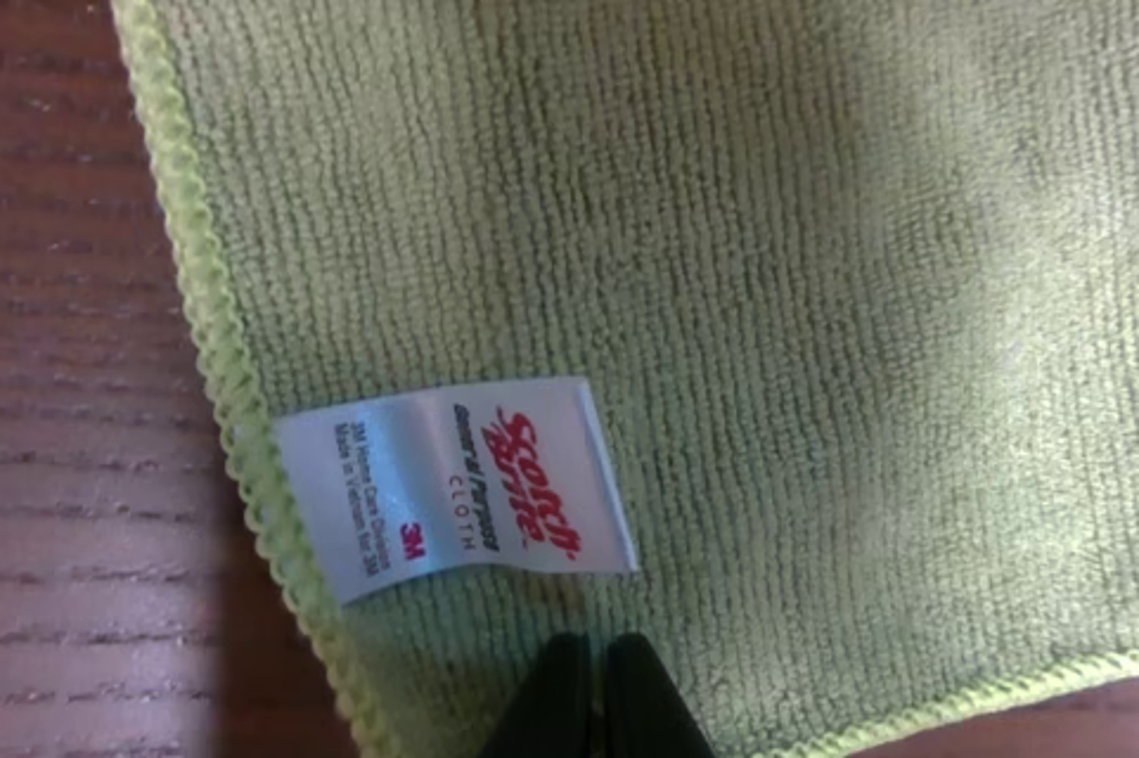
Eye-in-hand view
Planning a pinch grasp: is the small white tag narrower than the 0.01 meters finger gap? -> no
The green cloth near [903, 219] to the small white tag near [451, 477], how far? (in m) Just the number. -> 0.067
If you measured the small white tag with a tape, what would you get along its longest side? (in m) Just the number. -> 0.037
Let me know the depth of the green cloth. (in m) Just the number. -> 0.100
